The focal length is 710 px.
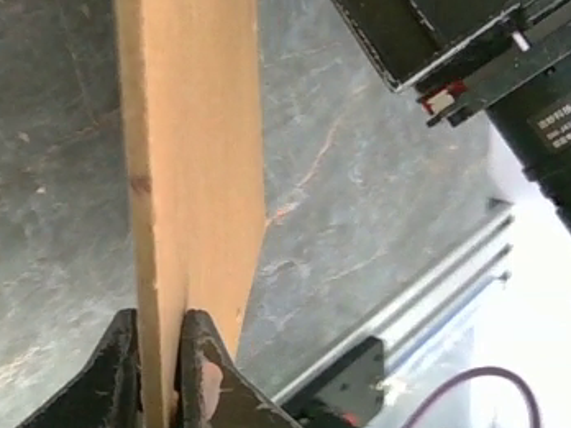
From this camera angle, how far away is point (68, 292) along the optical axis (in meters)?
0.307

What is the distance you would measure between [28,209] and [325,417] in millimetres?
269

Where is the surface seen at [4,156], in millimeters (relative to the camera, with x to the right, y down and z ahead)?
(-111, -23, 266)

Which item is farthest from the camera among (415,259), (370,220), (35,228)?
(415,259)

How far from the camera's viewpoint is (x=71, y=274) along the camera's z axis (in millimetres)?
307

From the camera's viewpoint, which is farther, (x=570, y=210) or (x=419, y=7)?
(x=570, y=210)

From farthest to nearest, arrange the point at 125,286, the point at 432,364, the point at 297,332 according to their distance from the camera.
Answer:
the point at 432,364, the point at 297,332, the point at 125,286

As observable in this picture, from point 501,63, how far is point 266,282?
0.187 metres

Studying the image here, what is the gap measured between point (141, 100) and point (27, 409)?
0.831 feet

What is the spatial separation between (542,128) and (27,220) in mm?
212

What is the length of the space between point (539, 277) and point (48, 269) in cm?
50.9

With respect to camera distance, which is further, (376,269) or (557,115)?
(376,269)

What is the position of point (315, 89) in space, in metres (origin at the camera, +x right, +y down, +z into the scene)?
(0.015, -0.070, 0.409)

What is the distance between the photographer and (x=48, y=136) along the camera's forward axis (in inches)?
11.04

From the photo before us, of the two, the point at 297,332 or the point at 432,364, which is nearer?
the point at 297,332

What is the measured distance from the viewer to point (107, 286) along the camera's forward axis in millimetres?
325

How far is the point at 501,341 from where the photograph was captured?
0.727m

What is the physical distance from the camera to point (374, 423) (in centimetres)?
56.8

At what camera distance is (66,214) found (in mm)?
297

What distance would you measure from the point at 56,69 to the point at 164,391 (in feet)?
0.681

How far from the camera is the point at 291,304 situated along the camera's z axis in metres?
0.444

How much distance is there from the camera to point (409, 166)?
51.2 centimetres

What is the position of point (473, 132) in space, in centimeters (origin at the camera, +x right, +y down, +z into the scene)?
(13.9, -6.2, 57.0)
